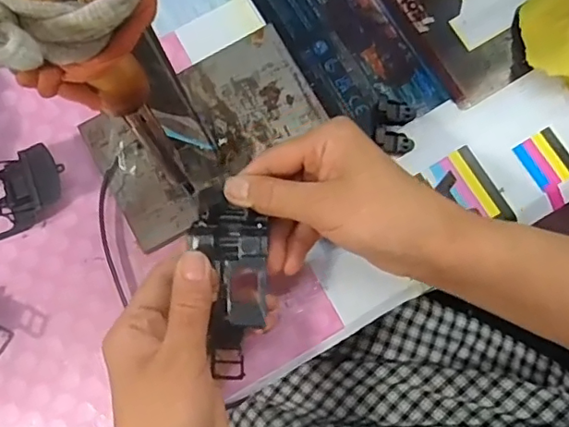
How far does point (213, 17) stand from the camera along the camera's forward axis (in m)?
0.391

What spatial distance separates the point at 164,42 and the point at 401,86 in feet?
0.554

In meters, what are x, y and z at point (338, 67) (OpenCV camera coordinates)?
(0.038, -0.102, 0.384)

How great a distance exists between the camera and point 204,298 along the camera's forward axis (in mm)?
287

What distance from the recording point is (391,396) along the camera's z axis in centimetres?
44.5

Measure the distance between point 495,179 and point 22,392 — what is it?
1.110ft

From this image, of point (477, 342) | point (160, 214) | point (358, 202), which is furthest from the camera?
point (477, 342)

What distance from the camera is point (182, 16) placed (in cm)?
39.1

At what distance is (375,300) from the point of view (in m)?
0.362

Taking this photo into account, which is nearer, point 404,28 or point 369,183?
point 369,183

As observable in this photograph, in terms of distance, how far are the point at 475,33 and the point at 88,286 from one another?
315mm

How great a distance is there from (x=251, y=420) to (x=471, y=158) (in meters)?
0.300

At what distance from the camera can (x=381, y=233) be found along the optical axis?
0.919 ft

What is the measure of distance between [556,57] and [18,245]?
1.251 feet

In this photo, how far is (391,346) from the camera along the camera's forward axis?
0.450 m

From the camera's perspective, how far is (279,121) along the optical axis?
368 millimetres

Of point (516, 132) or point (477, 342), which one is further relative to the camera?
point (477, 342)

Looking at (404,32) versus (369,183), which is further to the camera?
(404,32)

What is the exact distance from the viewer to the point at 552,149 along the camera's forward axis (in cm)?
37.2

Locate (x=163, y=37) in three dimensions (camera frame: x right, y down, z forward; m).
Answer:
(-0.086, -0.125, 0.389)

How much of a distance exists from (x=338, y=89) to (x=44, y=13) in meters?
0.255

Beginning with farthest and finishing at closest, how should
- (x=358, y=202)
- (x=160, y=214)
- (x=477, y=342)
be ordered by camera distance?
1. (x=477, y=342)
2. (x=160, y=214)
3. (x=358, y=202)

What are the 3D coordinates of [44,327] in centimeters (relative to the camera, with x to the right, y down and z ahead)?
(-15.5, 7.4, 35.6)
